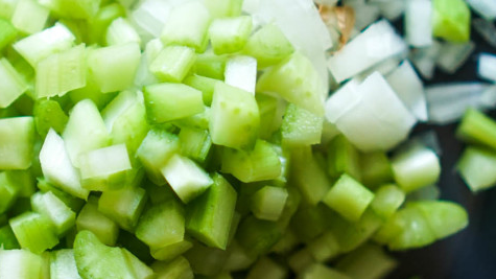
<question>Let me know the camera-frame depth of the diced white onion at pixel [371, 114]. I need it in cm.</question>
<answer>about 21.9 centimeters</answer>
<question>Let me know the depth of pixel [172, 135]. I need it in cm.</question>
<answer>about 20.4 centimeters</answer>
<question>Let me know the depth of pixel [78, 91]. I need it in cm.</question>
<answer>about 21.2 centimeters</answer>
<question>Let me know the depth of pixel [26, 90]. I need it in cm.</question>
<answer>about 21.4 centimeters</answer>
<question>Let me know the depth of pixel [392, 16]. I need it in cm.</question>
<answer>about 23.0 centimeters</answer>
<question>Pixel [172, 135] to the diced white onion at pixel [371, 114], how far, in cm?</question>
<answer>about 4.0 centimeters</answer>
